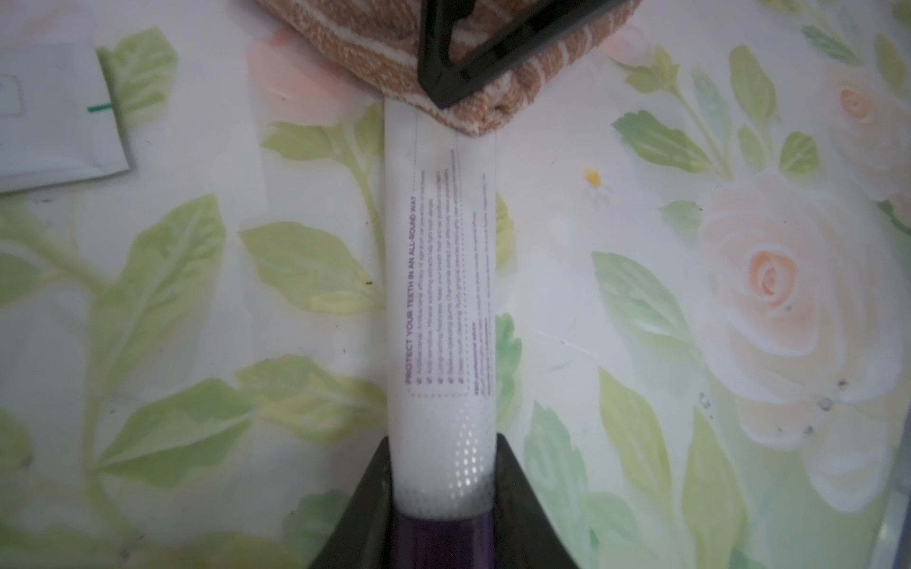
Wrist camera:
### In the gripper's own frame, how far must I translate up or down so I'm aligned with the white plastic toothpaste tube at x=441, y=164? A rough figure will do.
For the arm to point straight at the white plastic toothpaste tube at x=441, y=164, its up/down shift in the gripper frame is 0.07 m up.

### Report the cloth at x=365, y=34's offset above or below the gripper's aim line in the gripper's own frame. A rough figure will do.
The TCP, moving up or down in the end effector's frame to center on the cloth at x=365, y=34, needs to go 0.11 m up.

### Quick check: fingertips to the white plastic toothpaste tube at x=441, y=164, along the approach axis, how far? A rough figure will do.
The gripper's remaining advance to be level with the white plastic toothpaste tube at x=441, y=164 is 0.06 m.

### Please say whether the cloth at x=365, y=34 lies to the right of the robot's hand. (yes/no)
no

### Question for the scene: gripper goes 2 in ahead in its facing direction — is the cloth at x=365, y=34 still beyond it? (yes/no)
yes

